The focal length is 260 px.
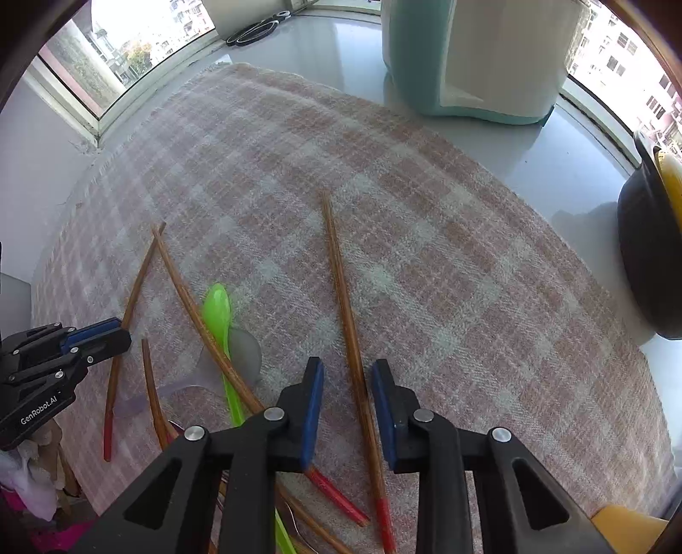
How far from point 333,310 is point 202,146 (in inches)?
7.42

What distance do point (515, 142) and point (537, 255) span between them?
0.332ft

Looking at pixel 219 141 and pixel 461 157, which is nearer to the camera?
pixel 461 157

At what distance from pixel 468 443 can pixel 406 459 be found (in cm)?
2.2

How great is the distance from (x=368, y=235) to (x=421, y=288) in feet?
0.134

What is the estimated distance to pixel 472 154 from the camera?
14.7cm

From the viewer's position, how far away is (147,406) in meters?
0.136

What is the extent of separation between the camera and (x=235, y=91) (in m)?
0.196

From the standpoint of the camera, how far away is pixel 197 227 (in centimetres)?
15.8

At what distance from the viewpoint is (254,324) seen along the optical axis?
0.138 meters

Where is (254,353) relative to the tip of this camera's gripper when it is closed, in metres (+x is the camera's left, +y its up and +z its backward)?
(0.049, 0.006, -0.004)

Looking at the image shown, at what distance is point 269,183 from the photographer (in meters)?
0.157

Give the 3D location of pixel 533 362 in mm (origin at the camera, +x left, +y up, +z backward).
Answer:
(-106, -37, -115)

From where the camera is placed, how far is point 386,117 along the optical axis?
0.160 meters

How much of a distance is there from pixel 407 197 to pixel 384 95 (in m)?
0.111

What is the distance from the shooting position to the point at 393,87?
0.558 ft

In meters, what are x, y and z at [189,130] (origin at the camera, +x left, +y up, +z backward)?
(0.155, 0.167, -0.190)

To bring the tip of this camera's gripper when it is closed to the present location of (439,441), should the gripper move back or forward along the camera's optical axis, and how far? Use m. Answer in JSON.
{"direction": "back", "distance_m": 0.066}

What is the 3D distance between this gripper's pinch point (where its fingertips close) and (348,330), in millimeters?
20

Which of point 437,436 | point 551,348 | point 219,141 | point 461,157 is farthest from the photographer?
point 219,141

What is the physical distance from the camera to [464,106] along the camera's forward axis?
13.5 centimetres

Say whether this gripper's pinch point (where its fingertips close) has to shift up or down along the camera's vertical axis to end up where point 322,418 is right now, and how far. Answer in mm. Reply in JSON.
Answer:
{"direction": "down", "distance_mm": 26}

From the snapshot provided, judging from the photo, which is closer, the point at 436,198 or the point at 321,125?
the point at 436,198

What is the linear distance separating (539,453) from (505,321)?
0.087m

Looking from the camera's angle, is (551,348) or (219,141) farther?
(219,141)

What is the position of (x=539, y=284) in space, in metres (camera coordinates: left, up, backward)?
(-0.116, 0.007, -0.123)

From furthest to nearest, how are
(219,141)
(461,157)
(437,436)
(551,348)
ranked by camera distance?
1. (219,141)
2. (461,157)
3. (551,348)
4. (437,436)
